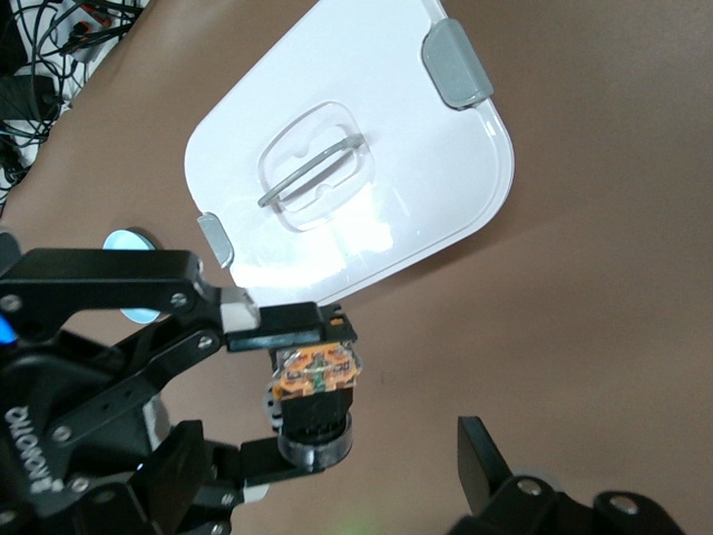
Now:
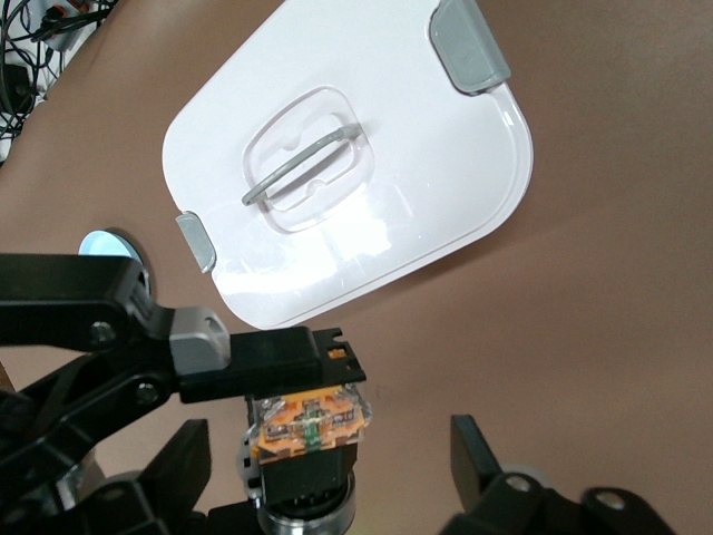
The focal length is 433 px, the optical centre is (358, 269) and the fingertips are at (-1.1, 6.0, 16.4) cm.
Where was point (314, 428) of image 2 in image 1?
[320, 375]
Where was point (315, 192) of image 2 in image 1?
[323, 194]
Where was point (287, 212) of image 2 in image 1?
[298, 212]
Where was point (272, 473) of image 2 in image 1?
[290, 407]
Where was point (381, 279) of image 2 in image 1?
[382, 272]
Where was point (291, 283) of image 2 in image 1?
[301, 277]
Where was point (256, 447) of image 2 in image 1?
[279, 387]
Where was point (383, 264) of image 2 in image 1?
[384, 259]
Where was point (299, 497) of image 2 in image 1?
[309, 427]
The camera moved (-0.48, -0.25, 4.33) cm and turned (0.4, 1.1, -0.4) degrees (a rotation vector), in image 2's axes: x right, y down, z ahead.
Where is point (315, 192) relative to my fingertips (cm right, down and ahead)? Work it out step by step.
Match in image 1: (323, 194)
Lens distortion: small
Without the rotation = (323, 194) rotated by (-0.4, -1.1, 0.4) degrees = (315, 197)
Parallax in y = 197 - 192 = 5 px, too small to triangulate
Depth ≈ 36.9 cm
Right of the camera = (x - centre x) × depth / focal length = (315 - 358) × 36.9 / 433 = -3.7 cm
Down from the camera = (y - centre y) × depth / focal length = (192 - 269) × 36.9 / 433 = -6.6 cm
From the fingertips = (right, down, depth) - fingertips = (-3.7, -6.6, 36.9) - (-1.1, 6.0, 16.4) = (-2.6, -12.6, 20.5) cm
Between the fingers? no
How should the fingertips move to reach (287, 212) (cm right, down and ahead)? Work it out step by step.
Match in image 1: (298, 212)
Lens distortion: small
Without the rotation = (298, 212) rotated by (-0.4, -1.1, 0.4) degrees = (290, 214)
Parallax in x = 290 - 287 = 3 px, too small to triangulate
Depth ≈ 38.7 cm
Right of the camera = (x - centre x) × depth / focal length = (287 - 358) × 38.7 / 433 = -6.3 cm
Down from the camera = (y - centre y) × depth / focal length = (212 - 269) × 38.7 / 433 = -5.1 cm
From the fingertips = (right, down, depth) - fingertips = (-6.3, -5.1, 38.7) - (-1.1, 6.0, 16.4) = (-5.2, -11.1, 22.3) cm
Between the fingers? no
